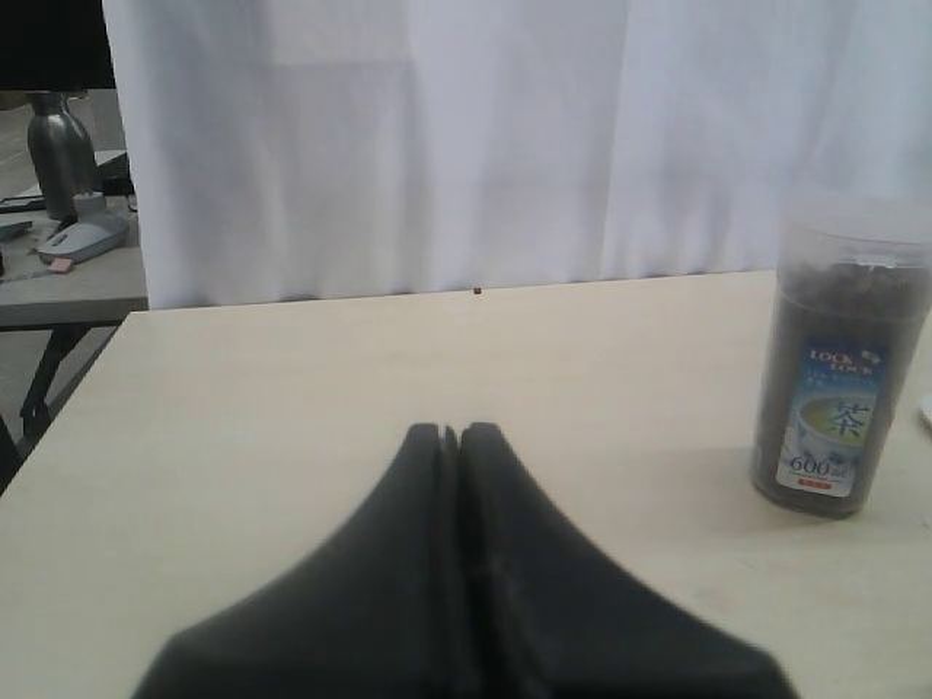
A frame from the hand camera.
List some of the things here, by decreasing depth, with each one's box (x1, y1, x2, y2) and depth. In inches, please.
1. white round object: [73, 191, 106, 218]; 37.7 in
2. gray metal bottle: [28, 92, 100, 220]; 36.8 in
3. white computer mouse: [36, 214, 130, 264]; 34.9 in
4. black monitor: [0, 0, 115, 92]; 32.3 in
5. white curtain: [105, 0, 932, 307]; 24.2 in
6. clear plastic tea container: [751, 194, 932, 516]; 13.5 in

